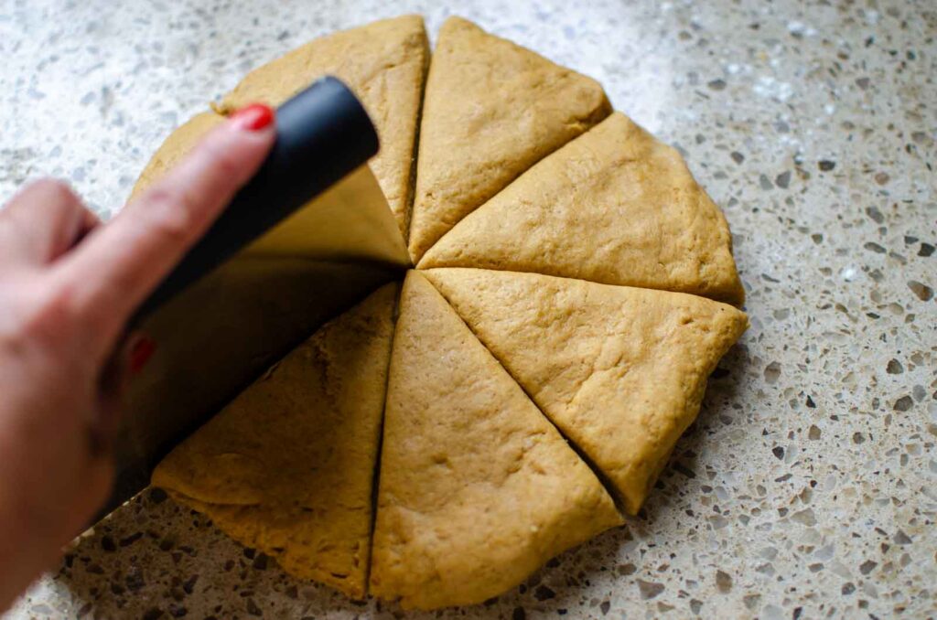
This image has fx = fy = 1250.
Operator: What is the distance between the camera and the dough cutter at <263, 275>? Use centimetres.
Robot: 40.0 cm
Operator: Identify the one closer to the camera: the black handle at <283, 178> or the triangular dough wedge at <469, 468>.
Robot: the black handle
Operator: In this picture, how far from the camera is pixel <403, 363>? Use centimetres.
Robot: 44.0 cm
Operator: From this vantage point, how far off is pixel <414, 106>? Use centimetres.
Robot: 49.4 cm
Operator: Where along the depth axis is pixel <510, 369>, counting from the camera? Use centimetres.
Robot: 44.0 cm
Operator: What's the z-distance of pixel <571, 362> from the camera? Use centimetres.
Robot: 44.0 cm
